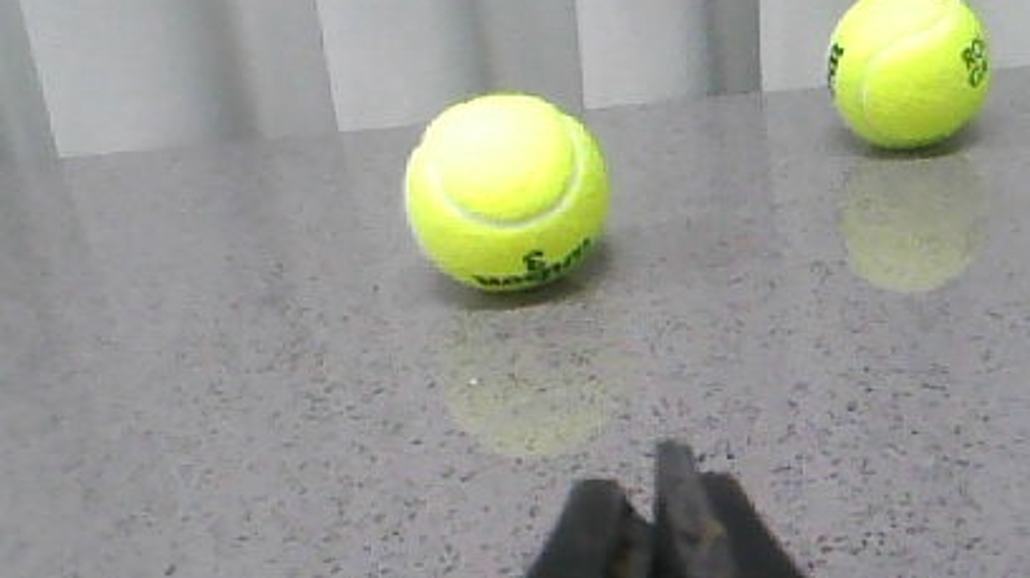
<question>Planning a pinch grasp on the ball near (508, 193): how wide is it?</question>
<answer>about 6.9 centimeters</answer>
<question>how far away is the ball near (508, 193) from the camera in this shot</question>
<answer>about 40.0 centimeters</answer>
